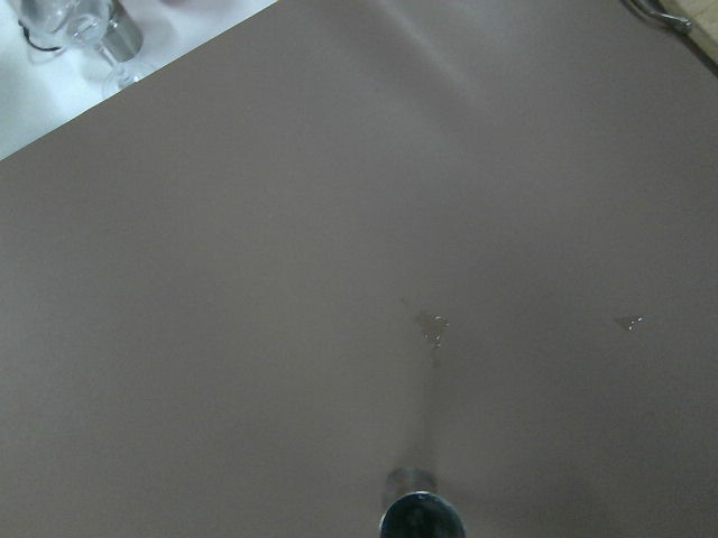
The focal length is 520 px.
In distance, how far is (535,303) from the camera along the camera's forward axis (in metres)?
0.421

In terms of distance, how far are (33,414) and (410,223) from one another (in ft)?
1.126

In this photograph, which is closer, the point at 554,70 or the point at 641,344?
the point at 641,344

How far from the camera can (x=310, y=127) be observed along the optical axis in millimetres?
466

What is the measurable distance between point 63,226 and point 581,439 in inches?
18.18

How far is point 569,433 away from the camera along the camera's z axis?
0.396 metres

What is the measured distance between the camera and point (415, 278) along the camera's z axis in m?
0.430

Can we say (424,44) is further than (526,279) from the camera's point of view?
Yes

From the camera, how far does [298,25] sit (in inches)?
19.33

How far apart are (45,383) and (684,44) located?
0.626m

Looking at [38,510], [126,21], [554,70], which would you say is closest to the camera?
[38,510]

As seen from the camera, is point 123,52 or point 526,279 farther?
point 123,52

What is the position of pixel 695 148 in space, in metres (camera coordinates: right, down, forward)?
(0.287, -0.106, 0.445)

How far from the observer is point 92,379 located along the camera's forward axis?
0.423 m

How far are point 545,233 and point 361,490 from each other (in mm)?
252

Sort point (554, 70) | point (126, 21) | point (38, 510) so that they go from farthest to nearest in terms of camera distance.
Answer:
point (126, 21) → point (554, 70) → point (38, 510)

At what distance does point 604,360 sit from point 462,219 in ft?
0.517

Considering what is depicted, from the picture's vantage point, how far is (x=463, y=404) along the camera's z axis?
0.405m

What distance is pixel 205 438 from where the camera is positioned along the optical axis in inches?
16.05

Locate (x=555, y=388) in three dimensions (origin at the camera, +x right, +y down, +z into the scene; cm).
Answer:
(15.2, 9.0, 40.4)

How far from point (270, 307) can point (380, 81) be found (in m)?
0.227

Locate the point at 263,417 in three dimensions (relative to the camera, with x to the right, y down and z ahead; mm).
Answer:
(-76, 114, 409)

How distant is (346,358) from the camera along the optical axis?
1.369 feet
